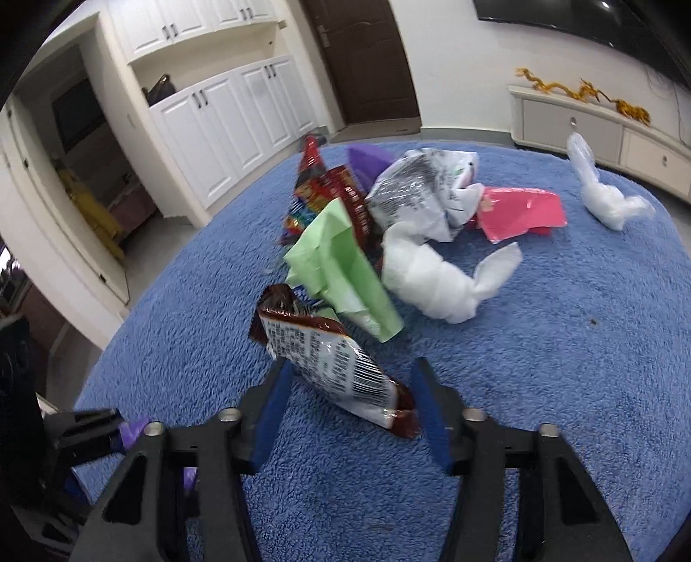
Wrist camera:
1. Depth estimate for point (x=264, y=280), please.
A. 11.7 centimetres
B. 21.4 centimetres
B
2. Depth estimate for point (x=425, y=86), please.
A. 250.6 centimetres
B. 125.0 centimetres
B
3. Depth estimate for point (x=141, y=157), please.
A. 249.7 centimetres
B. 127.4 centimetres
B
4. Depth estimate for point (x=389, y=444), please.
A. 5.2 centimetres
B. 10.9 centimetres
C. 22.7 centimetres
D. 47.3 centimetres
B
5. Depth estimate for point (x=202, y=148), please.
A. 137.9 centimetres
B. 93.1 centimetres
A
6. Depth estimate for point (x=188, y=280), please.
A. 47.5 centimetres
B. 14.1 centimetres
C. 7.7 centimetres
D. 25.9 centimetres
D
